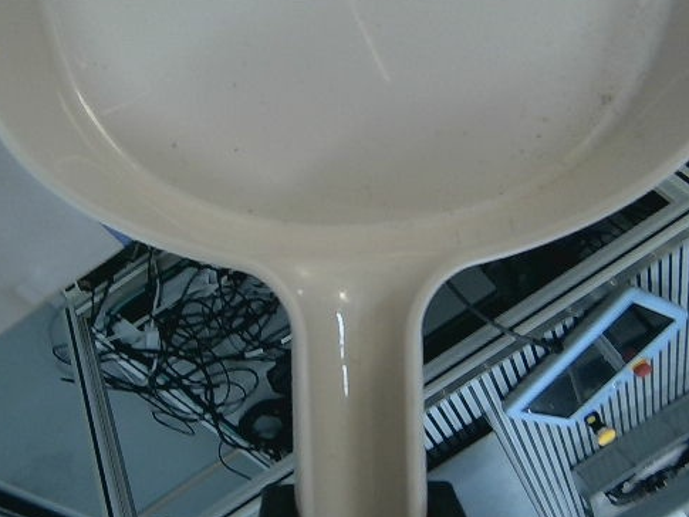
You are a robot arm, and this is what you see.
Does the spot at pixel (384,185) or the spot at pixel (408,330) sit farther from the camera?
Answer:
the spot at pixel (384,185)
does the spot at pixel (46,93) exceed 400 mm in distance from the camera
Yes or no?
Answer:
no
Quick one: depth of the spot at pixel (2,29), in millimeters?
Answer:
~178 mm
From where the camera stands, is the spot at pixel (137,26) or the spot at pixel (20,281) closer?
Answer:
the spot at pixel (137,26)
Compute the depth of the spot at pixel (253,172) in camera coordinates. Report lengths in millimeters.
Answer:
~204 mm
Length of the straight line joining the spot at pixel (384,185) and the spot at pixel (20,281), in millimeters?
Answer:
~469 mm
